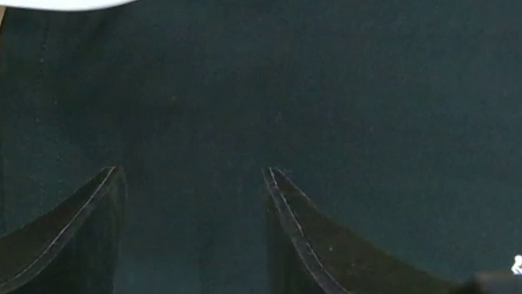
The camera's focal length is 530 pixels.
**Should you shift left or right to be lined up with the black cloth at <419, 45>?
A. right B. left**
A

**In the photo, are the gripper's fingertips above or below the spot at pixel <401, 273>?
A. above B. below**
A

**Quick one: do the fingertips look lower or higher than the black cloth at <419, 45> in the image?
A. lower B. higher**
A

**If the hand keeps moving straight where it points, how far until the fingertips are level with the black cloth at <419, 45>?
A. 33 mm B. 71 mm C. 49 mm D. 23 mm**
B

